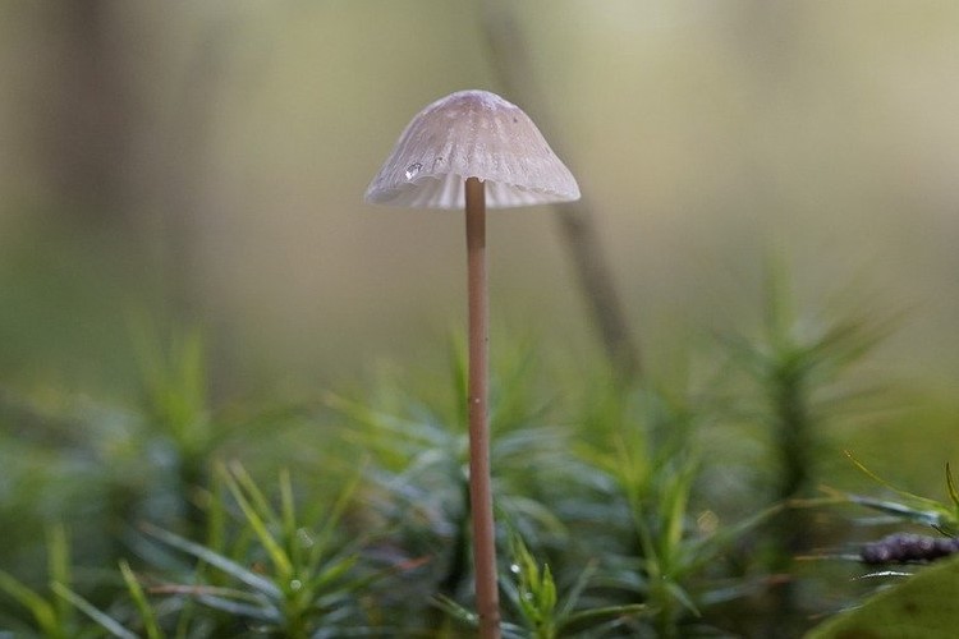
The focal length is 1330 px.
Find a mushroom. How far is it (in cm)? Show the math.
Pixel: (476, 179)
Edge pixels: (468, 91), (487, 635)
Apparent span = √((487 - 468)² + (635 - 91)²) = 544 px
Physical span ≈ 5.6 cm
Distance = focal length · physical span / apparent span = 1330 · 5.6 / 544 = 13.7 cm
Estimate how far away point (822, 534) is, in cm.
17.9
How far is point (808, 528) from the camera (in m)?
0.178
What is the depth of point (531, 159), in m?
0.137
